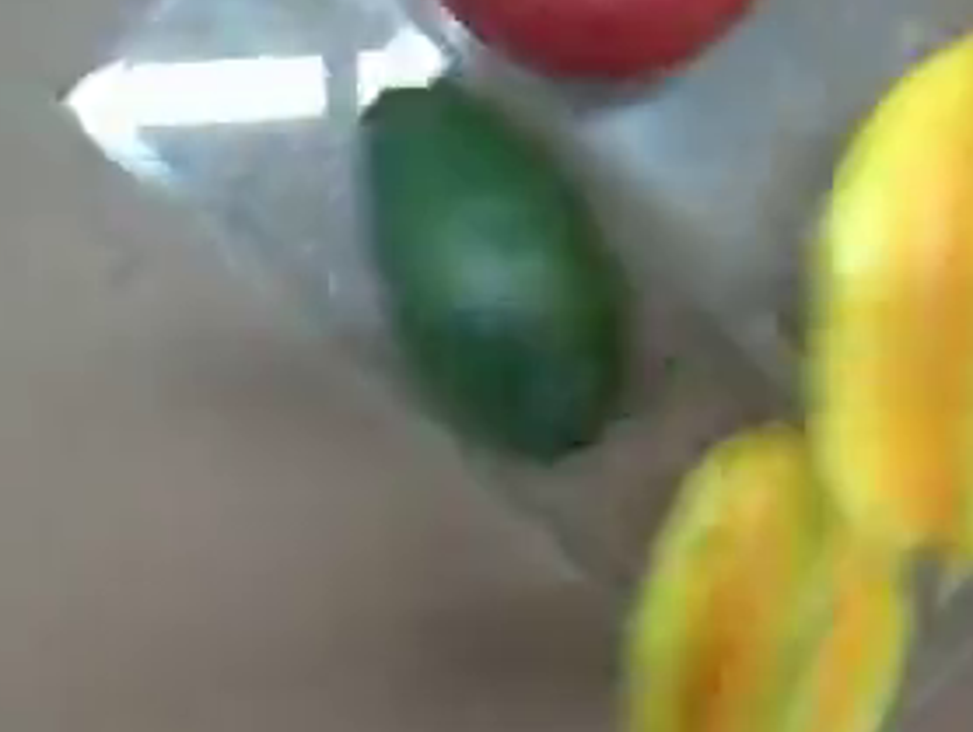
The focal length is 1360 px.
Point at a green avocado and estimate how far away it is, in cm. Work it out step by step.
Location: (502, 278)
Endpoints: (450, 81), (549, 461)
Span in the image = √((549 − 450)² + (461 − 81)²) = 393 px
Actual span ≈ 9.3 cm
Distance from the camera = focal length × actual span / span in the image = 1360 × 9.3 / 393 = 32.2 cm
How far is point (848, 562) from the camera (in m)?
0.333
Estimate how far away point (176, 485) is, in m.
0.407
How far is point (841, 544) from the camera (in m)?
0.332
